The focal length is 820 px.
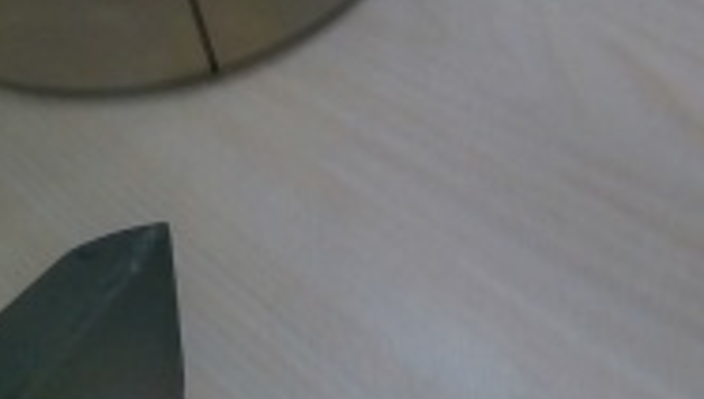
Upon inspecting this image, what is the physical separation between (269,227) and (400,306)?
34mm

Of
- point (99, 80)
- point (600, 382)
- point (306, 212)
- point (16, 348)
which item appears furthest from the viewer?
point (99, 80)

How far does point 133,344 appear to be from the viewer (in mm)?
87

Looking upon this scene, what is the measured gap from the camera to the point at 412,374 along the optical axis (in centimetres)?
15.1

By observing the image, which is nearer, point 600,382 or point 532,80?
point 600,382

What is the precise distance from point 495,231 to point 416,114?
3.6cm

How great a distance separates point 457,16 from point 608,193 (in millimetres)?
62

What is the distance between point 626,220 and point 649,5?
6.4cm

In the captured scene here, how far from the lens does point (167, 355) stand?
0.315 ft

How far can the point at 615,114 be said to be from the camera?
0.181 metres

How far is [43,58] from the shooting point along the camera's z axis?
0.195 meters

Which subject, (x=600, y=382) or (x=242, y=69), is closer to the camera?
(x=600, y=382)

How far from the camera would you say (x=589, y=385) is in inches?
5.77

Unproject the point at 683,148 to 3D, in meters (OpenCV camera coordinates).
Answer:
(0.073, -0.011, 0.174)

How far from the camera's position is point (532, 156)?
0.177m

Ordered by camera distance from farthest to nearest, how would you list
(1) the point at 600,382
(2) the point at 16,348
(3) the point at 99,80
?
(3) the point at 99,80
(1) the point at 600,382
(2) the point at 16,348

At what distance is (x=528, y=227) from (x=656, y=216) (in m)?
0.027

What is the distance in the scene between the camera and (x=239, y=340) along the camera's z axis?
15.9 centimetres

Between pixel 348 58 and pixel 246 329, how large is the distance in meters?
0.073

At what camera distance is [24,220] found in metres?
0.180

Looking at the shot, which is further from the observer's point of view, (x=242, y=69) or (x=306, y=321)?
(x=242, y=69)

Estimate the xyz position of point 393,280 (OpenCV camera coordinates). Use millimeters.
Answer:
(9, 16, 163)

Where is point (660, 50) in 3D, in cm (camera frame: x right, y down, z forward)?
(7.4, -3.5, 19.0)
